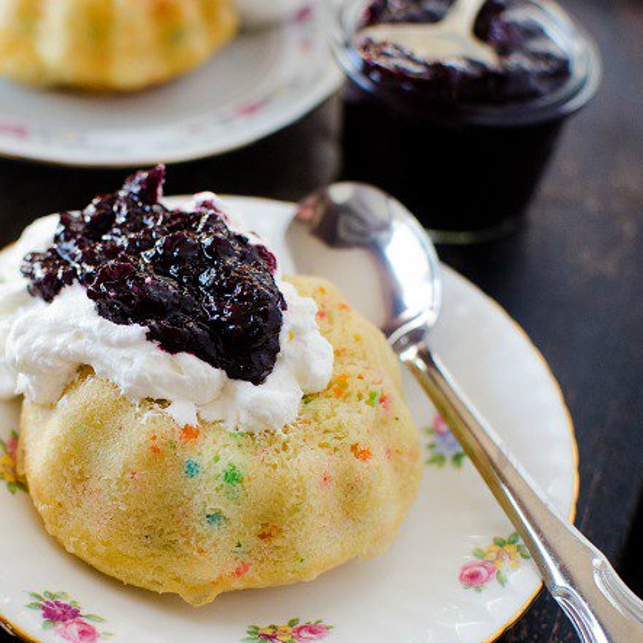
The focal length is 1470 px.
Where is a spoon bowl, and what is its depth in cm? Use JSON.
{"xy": [373, 256], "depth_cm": 41.3}
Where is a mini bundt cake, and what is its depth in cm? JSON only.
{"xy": [228, 475], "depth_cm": 32.5}
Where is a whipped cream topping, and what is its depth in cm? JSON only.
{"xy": [134, 357], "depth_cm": 33.1}
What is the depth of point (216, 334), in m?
0.332
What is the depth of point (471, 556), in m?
0.341
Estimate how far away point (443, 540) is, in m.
0.348
